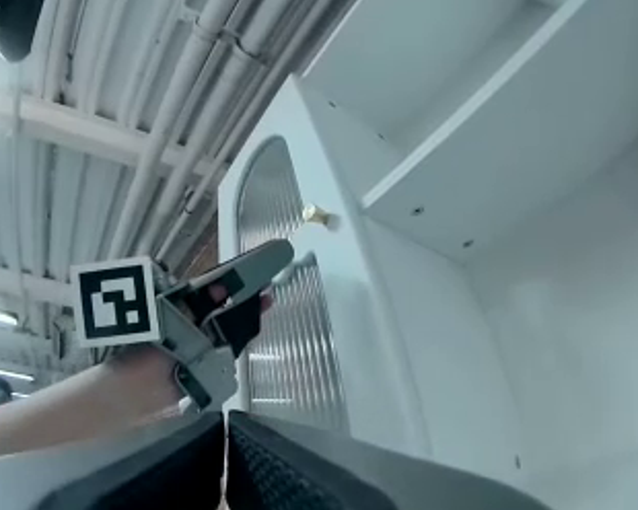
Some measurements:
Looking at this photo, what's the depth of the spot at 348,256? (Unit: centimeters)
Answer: I'd estimate 30.0 cm.
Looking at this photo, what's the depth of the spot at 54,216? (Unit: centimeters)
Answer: Close to 171.7 cm.
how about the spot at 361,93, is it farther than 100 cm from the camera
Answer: no
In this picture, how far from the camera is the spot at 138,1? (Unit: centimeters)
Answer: The spot at 138,1 sits about 94.4 cm away.
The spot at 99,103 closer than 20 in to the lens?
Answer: no
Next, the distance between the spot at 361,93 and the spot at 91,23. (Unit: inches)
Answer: Straight line: 52.3 in.
